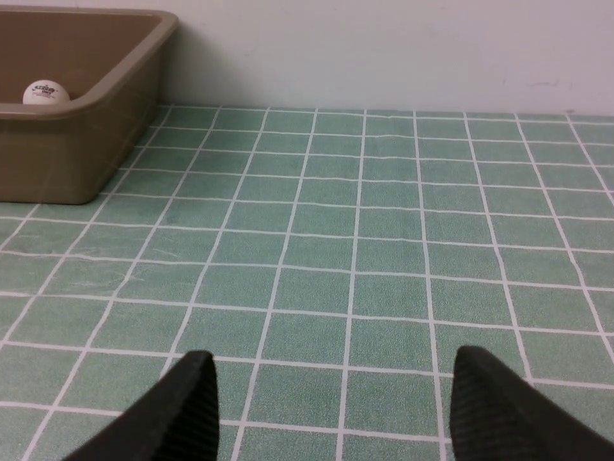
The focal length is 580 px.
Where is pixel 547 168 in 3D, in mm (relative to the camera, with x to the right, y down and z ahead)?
(198, -51, 477)

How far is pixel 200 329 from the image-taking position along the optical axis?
334 mm

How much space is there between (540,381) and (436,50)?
0.343 metres

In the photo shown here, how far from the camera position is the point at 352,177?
0.471 meters

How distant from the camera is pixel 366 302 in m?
0.350

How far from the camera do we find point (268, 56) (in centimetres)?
56.0

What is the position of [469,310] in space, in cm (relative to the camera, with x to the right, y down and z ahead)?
(9.7, 4.7, 34.4)

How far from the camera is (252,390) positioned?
298mm

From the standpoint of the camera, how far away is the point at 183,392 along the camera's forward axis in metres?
0.095

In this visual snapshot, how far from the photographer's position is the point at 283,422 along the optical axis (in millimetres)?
282

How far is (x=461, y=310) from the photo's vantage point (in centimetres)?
34.4

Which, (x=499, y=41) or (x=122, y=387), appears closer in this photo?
(x=122, y=387)

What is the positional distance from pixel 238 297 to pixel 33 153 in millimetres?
178

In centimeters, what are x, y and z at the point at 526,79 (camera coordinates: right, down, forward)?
(20.7, -14.2, 54.8)

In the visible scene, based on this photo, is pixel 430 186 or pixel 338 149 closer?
pixel 430 186

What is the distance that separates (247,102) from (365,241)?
25.4 cm

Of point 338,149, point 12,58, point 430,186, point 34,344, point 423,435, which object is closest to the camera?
point 423,435

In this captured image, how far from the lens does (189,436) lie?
0.095m

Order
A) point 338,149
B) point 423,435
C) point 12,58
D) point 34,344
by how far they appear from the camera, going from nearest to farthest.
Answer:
point 423,435, point 34,344, point 338,149, point 12,58

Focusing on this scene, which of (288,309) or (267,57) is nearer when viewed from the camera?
(288,309)

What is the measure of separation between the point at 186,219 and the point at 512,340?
236mm

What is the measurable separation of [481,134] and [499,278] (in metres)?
0.203

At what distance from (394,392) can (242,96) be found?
379 millimetres
